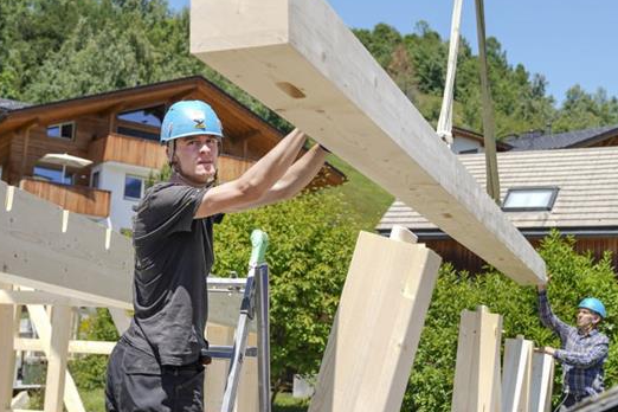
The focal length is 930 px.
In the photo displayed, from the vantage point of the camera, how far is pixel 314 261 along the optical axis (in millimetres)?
16067

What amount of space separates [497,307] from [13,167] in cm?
2220

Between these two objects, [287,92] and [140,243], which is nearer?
[287,92]

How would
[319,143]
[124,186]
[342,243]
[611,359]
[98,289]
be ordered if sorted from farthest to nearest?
[124,186]
[342,243]
[611,359]
[98,289]
[319,143]

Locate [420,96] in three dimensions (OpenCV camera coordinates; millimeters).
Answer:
(8756, -8576, 72943)

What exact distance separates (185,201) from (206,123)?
0.35m

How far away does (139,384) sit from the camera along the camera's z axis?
2.77 metres

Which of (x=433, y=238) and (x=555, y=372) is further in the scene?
(x=433, y=238)

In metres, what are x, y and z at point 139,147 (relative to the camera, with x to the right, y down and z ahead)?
(-5.94, -2.05, 32.61)

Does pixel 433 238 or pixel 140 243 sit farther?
pixel 433 238

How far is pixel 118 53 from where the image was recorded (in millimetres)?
49266

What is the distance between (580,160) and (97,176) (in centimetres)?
1835

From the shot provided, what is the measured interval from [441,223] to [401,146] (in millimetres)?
1100

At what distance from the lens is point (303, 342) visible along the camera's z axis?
15603 millimetres

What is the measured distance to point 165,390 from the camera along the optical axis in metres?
2.78

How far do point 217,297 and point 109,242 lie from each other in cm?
71

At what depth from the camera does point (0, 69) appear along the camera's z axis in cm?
4610

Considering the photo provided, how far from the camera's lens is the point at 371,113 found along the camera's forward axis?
204cm

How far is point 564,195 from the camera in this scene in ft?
61.7

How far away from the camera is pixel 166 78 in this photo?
5129cm

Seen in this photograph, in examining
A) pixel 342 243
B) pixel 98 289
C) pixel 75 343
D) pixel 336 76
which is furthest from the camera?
pixel 342 243

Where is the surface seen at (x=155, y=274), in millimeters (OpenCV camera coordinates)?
(-469, 208, 2870)

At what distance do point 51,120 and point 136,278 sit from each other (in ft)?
96.7
